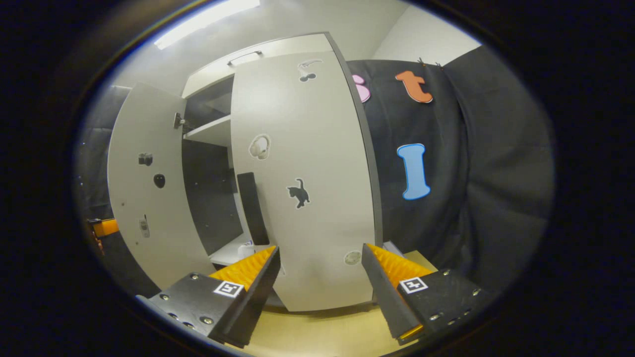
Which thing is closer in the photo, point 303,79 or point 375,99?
point 303,79

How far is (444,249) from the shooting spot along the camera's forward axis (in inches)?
24.89

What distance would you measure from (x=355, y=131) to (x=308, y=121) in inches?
3.85

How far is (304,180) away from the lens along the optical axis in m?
0.31

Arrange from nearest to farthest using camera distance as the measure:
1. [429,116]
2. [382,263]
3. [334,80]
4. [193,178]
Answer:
[382,263]
[334,80]
[193,178]
[429,116]

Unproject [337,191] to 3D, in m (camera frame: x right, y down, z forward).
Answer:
(0.038, 0.020, 0.306)

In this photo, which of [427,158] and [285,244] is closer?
[285,244]

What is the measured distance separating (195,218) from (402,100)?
1057 millimetres

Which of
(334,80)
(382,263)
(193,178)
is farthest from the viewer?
(193,178)

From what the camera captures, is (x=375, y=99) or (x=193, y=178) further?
(x=375, y=99)

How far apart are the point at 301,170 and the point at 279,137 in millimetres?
94

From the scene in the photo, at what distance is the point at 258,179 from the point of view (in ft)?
1.06

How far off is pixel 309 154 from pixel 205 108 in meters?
0.52

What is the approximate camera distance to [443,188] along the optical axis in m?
0.61

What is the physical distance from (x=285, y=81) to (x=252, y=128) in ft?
0.50

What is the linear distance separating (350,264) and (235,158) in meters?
0.38

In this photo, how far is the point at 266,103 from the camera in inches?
12.10

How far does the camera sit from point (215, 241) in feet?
1.44

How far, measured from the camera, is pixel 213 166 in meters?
0.52

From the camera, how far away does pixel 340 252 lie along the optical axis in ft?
1.04

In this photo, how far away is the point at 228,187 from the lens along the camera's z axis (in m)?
0.61

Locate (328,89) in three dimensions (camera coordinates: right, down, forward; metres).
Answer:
(0.024, -0.228, 0.292)

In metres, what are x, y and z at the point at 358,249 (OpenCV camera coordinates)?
(0.090, 0.166, 0.311)
